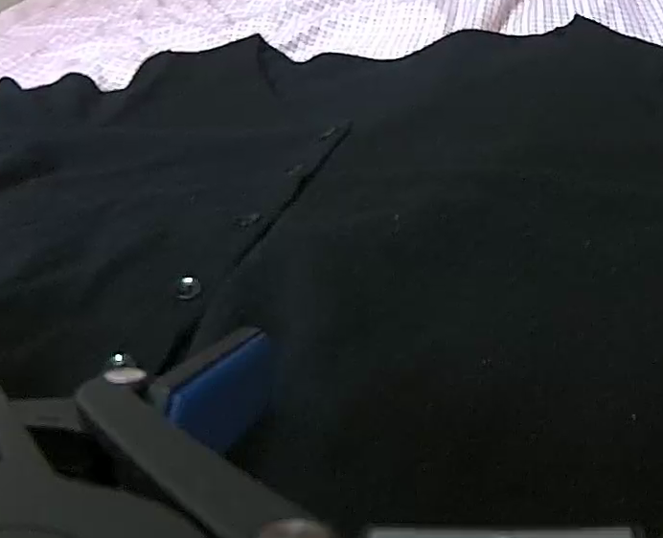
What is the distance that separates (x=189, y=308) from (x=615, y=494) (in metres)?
0.16

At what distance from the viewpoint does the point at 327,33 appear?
539mm

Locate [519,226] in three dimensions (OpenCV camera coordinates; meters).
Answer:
(0.070, -0.016, 0.261)

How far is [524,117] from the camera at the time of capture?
0.34 m

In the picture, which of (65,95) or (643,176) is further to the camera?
(65,95)

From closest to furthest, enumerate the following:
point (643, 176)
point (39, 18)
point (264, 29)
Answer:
point (643, 176)
point (264, 29)
point (39, 18)

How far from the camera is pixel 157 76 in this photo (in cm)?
49.7

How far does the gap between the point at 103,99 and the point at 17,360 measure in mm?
301

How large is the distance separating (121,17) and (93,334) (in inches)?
25.93

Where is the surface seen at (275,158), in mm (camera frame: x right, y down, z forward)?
(-29, -55, 361)

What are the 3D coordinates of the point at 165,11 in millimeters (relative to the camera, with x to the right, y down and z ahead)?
(-201, -283, 768)

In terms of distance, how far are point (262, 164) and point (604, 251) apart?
7.16 inches

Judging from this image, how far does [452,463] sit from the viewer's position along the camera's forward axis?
183 millimetres

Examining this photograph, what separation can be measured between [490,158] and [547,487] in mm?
176

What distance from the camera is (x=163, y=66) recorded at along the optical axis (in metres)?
0.51

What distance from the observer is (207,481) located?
0.07 metres

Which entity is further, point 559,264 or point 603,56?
point 603,56

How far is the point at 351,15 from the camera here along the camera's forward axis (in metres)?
0.56

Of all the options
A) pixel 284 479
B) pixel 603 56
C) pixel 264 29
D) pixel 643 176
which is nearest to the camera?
pixel 284 479

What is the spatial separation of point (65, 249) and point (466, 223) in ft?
0.58

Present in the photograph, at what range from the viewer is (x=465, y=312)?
0.744 ft

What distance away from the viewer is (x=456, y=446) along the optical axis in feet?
0.61
